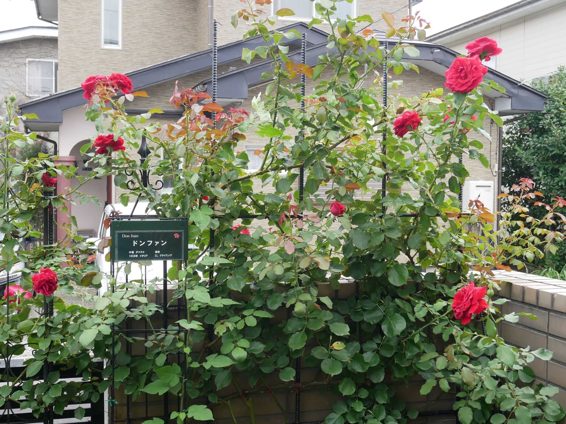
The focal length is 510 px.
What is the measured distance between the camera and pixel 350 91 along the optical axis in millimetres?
2010

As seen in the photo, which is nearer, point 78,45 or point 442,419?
point 442,419

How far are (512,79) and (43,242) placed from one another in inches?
342

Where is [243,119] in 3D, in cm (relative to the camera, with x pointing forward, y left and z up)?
(206, 16, 37)

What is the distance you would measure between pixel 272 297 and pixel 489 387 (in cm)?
89

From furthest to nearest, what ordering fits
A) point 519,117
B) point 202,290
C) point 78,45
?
point 78,45 > point 519,117 > point 202,290

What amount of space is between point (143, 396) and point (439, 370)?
4.20ft

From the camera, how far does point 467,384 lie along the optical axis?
199cm

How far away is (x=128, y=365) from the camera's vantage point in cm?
212

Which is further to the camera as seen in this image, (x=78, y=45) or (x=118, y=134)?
(x=78, y=45)

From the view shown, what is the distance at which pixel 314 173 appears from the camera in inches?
79.9

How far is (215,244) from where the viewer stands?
2.18 m

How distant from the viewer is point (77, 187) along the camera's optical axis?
204 centimetres

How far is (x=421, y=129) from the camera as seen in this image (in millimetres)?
3424

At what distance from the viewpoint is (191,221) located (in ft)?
6.56

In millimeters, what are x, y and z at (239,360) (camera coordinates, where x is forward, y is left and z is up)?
(1895, 164, -554)

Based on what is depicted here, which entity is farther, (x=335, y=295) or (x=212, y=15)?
(x=212, y=15)

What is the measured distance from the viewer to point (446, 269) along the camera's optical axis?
2391 mm

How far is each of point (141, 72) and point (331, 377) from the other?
7745mm

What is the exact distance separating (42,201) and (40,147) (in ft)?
45.9

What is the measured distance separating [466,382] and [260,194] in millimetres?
1109

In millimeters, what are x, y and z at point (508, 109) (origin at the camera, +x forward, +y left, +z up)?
(9125, -4052, 1838)

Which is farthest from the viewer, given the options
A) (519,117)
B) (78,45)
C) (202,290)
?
(78,45)
